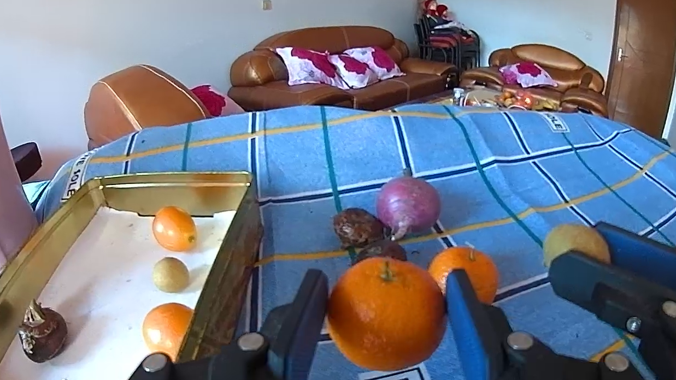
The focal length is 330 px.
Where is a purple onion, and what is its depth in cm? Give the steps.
Position in the image: (409, 206)
Edges: (377, 215), (439, 196)
Size in pixels = sqrt((439 - 377)^2 + (215 - 196)^2) = 65 px
Real size: about 5.1 cm
Distance from the camera = focal length * real size / size in pixels = 330 * 5.1 / 65 = 25.9 cm
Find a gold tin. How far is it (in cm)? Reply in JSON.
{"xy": [122, 183], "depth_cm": 25.3}
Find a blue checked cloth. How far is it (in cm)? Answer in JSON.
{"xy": [505, 170], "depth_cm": 35.2}
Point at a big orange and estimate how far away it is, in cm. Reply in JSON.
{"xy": [387, 314], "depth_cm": 10.4}
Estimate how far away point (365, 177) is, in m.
0.330
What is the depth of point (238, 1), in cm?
215.3
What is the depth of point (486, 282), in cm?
19.1
